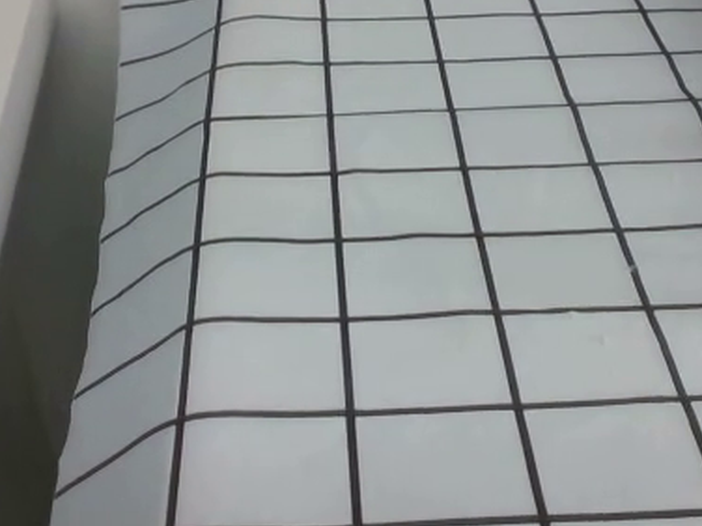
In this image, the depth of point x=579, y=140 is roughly 0.448 meters.
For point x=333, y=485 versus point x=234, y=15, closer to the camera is point x=333, y=485.
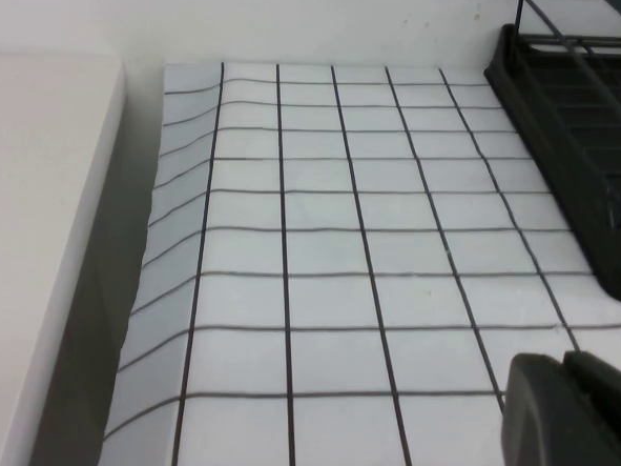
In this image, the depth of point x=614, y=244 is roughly 0.371 meters.
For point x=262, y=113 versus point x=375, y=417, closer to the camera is point x=375, y=417.
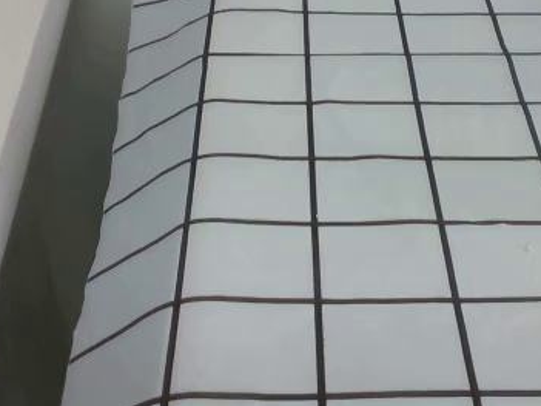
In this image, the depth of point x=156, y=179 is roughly 0.394 meters.
